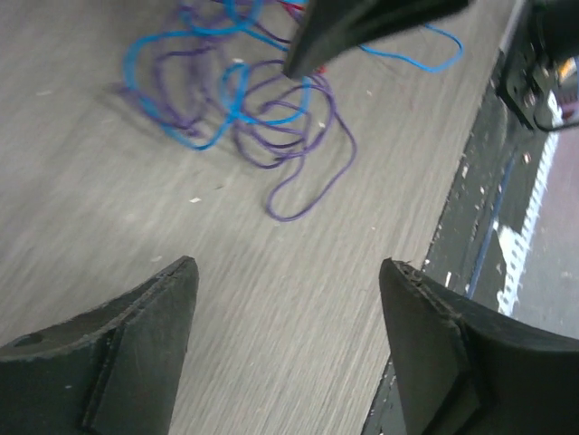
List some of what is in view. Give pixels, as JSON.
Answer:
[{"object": "cables", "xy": [235, 100]}]

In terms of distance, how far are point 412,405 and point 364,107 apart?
7.95 inches

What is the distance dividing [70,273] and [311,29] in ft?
0.466

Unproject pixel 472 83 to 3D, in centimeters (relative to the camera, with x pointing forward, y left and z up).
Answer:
(33.5, -16.0, 11.7)

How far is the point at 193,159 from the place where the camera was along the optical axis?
20.2 cm

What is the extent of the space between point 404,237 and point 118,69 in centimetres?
20.9

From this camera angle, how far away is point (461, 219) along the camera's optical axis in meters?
0.319

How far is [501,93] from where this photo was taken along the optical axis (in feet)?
1.157

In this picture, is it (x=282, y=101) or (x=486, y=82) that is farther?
(x=486, y=82)

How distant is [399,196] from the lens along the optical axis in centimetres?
28.2

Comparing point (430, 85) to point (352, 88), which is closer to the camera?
point (352, 88)

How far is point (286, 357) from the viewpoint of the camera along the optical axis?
8.97 inches

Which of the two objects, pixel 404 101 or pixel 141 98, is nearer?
pixel 141 98

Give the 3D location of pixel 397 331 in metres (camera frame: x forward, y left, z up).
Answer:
(0.125, -0.035, -0.037)

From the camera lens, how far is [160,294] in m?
0.107

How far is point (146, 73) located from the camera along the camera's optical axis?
0.626 ft

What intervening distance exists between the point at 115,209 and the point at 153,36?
0.285ft

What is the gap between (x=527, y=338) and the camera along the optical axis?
0.069m
